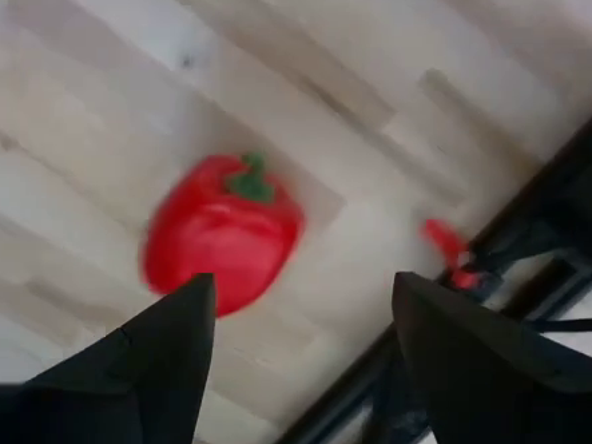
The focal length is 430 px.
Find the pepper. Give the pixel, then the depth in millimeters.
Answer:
(219, 245), 206 millimeters

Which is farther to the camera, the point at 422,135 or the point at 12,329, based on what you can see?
the point at 12,329

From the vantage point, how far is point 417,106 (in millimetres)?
251

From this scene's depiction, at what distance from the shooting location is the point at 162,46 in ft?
0.77

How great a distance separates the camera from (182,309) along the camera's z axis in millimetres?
82

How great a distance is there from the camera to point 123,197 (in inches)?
10.54

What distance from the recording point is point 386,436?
0.26 meters

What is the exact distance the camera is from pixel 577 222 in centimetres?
25.2

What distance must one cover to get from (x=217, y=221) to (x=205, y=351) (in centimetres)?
11.6

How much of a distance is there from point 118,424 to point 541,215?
10.52 inches

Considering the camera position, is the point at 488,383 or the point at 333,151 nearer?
the point at 488,383

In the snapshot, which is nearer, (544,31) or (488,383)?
(488,383)

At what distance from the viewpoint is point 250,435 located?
34.6 cm

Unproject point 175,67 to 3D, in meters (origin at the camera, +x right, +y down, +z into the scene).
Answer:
(-0.067, -0.086, 0.240)

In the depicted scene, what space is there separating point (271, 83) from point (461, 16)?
4.20 inches

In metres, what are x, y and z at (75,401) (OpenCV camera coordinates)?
(-0.022, 0.018, 0.043)

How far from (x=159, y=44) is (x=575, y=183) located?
0.800ft

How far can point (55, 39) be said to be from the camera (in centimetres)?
23.2
